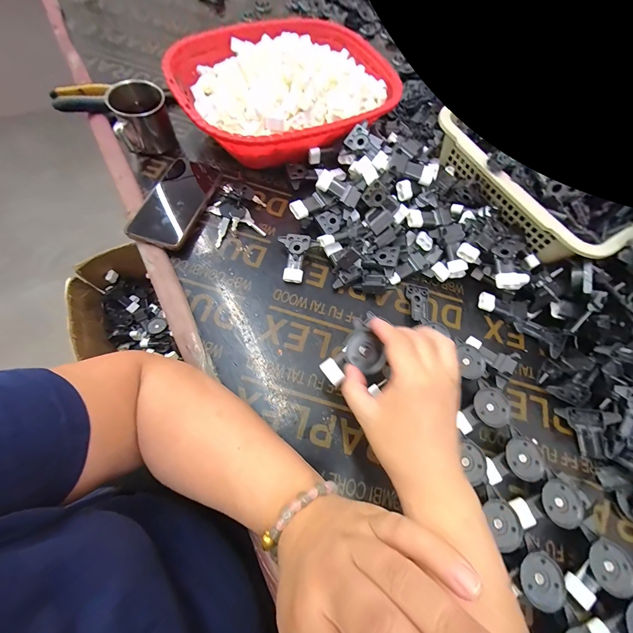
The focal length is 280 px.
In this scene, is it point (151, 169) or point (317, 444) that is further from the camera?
point (151, 169)

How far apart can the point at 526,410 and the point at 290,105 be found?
533 mm

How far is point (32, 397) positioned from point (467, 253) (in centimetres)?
47.1

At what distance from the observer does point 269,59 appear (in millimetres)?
414

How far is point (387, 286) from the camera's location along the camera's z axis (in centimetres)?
37.8

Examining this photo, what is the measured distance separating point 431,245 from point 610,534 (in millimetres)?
394

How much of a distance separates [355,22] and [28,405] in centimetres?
94.1

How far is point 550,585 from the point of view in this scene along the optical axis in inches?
10.63

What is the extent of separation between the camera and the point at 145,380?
27.9 centimetres

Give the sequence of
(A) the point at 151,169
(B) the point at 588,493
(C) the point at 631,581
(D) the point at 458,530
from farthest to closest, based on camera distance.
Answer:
(A) the point at 151,169 → (B) the point at 588,493 → (C) the point at 631,581 → (D) the point at 458,530

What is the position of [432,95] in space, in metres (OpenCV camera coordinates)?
(0.239, -0.457, 0.580)

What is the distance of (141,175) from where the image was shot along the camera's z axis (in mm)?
439

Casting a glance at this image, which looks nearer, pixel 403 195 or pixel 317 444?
pixel 317 444

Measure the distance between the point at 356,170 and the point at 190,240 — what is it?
0.265 meters

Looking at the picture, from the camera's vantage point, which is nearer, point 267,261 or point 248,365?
point 248,365

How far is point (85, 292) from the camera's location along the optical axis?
22.82 inches

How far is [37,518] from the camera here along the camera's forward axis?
17.7 cm

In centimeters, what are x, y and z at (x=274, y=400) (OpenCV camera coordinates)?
(-5.0, 10.0, 33.5)

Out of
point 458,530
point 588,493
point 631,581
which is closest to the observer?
point 458,530

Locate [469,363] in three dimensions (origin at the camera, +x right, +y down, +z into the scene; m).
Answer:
(0.192, 0.059, 0.352)

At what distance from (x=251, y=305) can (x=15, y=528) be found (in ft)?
0.880

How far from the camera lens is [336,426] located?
1.088 ft

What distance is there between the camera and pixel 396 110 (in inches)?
21.88
